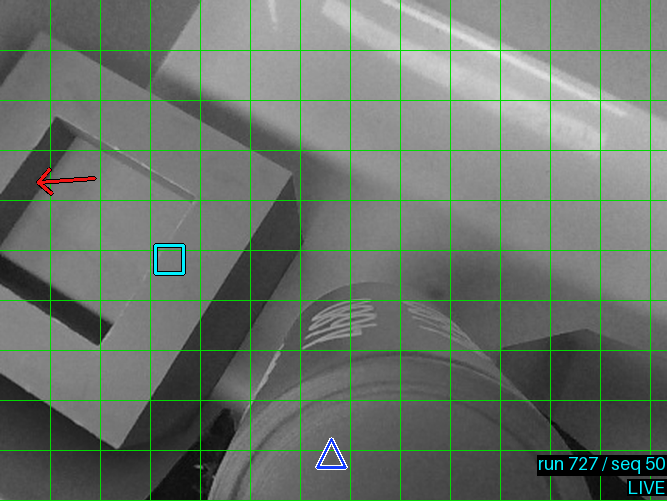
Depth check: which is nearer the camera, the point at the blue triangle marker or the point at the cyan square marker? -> the point at the blue triangle marker
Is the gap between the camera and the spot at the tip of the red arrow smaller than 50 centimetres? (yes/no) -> yes
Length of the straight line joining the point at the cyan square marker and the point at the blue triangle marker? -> 11.3 centimetres
